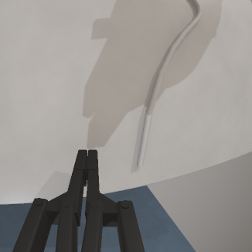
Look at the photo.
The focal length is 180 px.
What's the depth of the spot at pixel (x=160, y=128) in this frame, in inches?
6.1 in from the camera.

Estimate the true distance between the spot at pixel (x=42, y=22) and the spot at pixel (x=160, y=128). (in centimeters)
Approximately 12.9 cm.

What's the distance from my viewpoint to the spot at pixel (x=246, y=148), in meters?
The depth is 0.192 m.

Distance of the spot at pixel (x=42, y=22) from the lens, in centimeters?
It's about 11.3 cm away.

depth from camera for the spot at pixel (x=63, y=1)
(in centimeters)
11.3 cm from the camera.

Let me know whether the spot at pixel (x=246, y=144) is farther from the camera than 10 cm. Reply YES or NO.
YES

